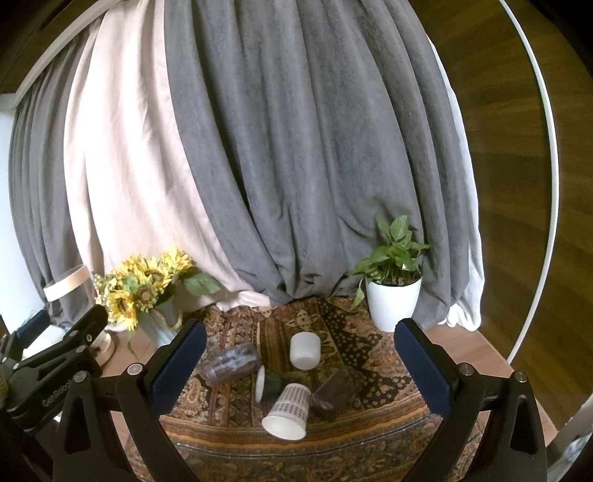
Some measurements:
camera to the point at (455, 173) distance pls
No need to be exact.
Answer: It's roughly 37 centimetres from the lens.
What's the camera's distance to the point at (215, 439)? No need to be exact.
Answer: About 29 centimetres from the camera.
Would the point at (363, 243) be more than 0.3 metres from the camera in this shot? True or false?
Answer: True.
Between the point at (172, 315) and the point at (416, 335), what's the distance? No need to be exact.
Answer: Estimated: 57 centimetres.
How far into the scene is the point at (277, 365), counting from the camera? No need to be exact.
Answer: Roughly 48 centimetres from the viewpoint.
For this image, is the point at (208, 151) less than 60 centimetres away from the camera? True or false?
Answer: True.
